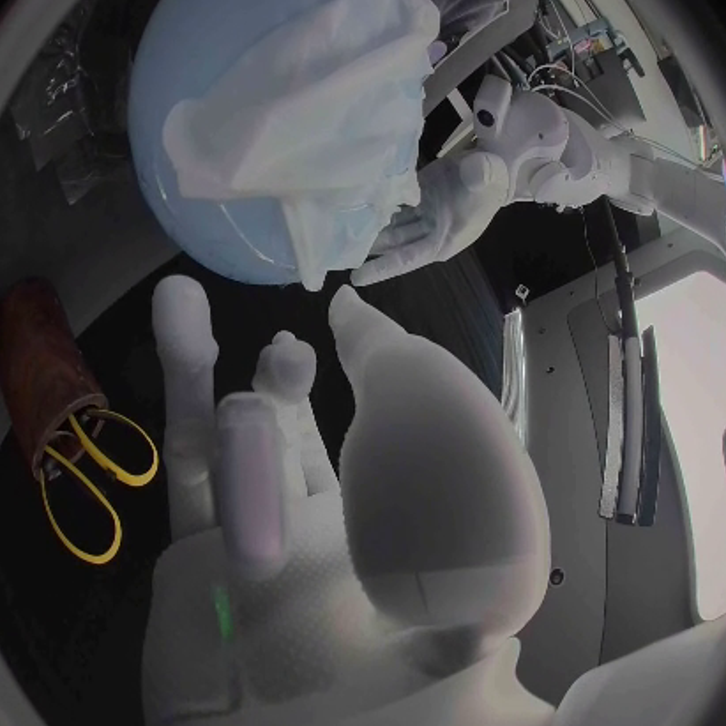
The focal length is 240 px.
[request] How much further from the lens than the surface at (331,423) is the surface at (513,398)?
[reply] The surface at (513,398) sits 1.13 m further back.
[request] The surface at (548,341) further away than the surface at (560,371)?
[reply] yes
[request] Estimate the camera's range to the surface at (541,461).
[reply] 1.34 m from the camera.
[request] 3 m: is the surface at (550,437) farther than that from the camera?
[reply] no
